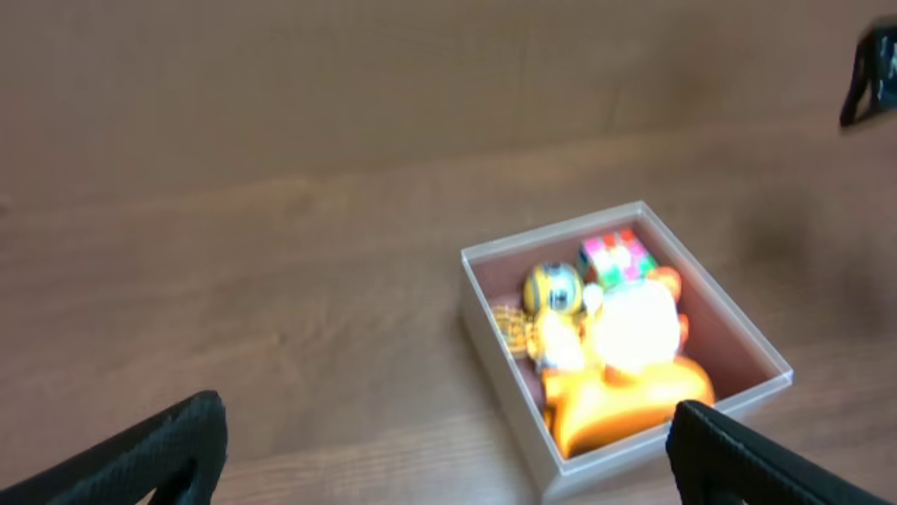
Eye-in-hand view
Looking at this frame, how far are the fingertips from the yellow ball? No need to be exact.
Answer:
~35 centimetres.
